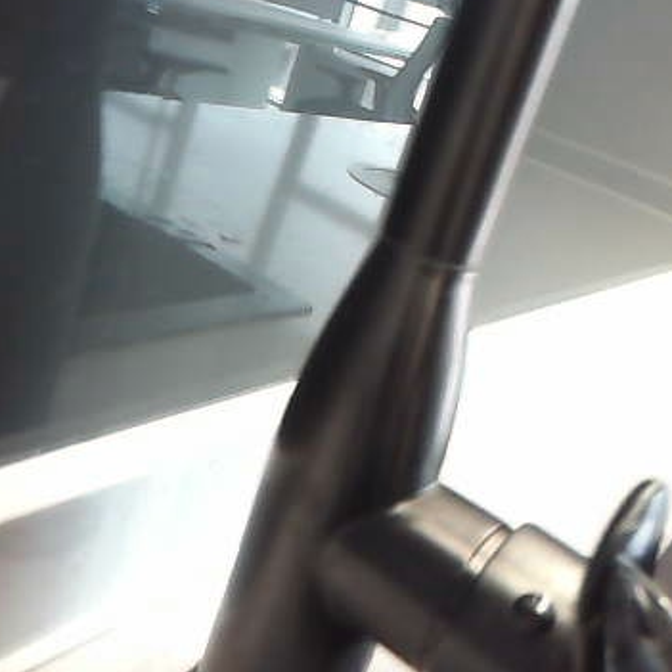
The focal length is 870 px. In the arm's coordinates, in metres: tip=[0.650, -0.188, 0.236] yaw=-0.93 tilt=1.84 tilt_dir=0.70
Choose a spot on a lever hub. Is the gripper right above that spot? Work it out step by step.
Lever hub: pixel (456, 590)
Where the gripper would land: below the picture
Error right in the picture ≈ 0.042 m
Error up in the picture ≈ 0.077 m
Picture right, in the arm's axes = (cos(yaw), sin(yaw)) = (cos(-0.93), sin(-0.93)) = (0.598, -0.802)
Picture up, in the arm's axes = (-sin(yaw), cos(yaw)) = (0.802, 0.598)
Move = error right × picture right + error up × picture up = 0.042 × (0.598, -0.802) + 0.077 × (0.802, 0.598) = (0.087, 0.012) m
Target = tip + move = (0.650, -0.188) + (0.087, 0.012) = (0.737, -0.176) m
Distance to move = √(0.087² + 0.012²) = 0.088 m
Lined up (within 0.02 m)? 0.088 ≥ 0.02, so no
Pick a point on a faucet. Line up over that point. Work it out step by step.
Faucet: pixel (485, 73)
Where the gripper would land: below the picture
Error right in the picture ≈ 0.024 m
Error up in the picture ≈ 0.099 m
Picture right, in the arm's axes = (cos(yaw), sin(yaw)) = (cos(-0.93), sin(-0.93)) = (0.598, -0.802)
Picture up, in the arm's axes = (-sin(yaw), cos(yaw)) = (0.802, 0.598)
Move = error right × picture right + error up × picture up = 0.024 × (0.598, -0.802) + 0.099 × (0.802, 0.598) = (0.094, 0.040) m
Target = tip + move = (0.650, -0.188) + (0.094, 0.040) = (0.744, -0.148) m
Distance to move = √(0.094² + 0.040²) = 0.102 m
Lined up to begin with (within 0.02 m)? 0.102 ≥ 0.02, so no
